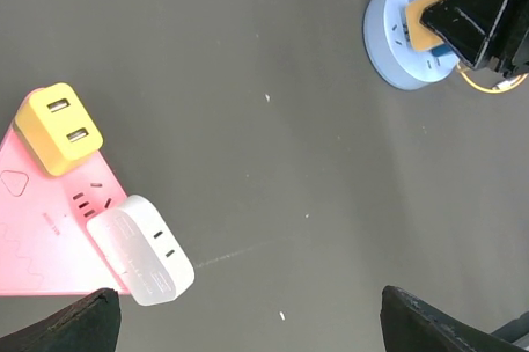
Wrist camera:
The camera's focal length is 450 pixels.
Since the yellow block at [423, 39] won't move, the plug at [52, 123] must go to the right in the image to meet it.
camera-frame move from the yellow block at [423, 39] to the white adapter at [130, 233]: 221 mm left, 171 mm down and 136 mm back
The plug at [52, 123] is offset from the pink triangular power strip at [22, 242], in the camera's directions, by 29 mm right, 63 mm up and 26 mm back.
